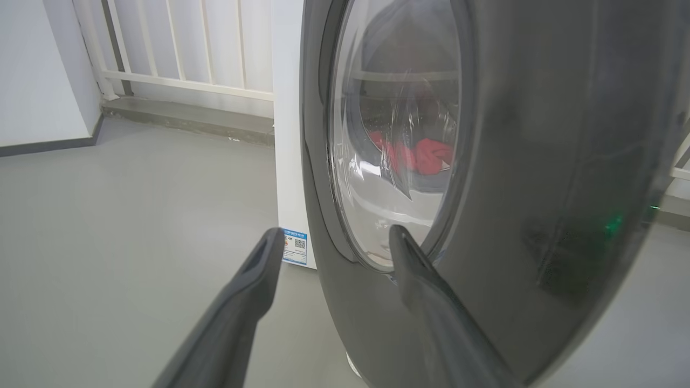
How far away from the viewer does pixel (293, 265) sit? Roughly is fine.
Roughly 27 in from the viewpoint.
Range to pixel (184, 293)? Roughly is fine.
Its depth is about 22 in.
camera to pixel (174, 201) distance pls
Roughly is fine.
Estimated at 31 in.
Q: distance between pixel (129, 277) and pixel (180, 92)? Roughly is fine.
39 in
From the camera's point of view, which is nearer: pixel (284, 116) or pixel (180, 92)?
That would be pixel (284, 116).
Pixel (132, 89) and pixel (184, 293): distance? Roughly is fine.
Just about 47 in.
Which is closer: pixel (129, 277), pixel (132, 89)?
Looks like pixel (129, 277).
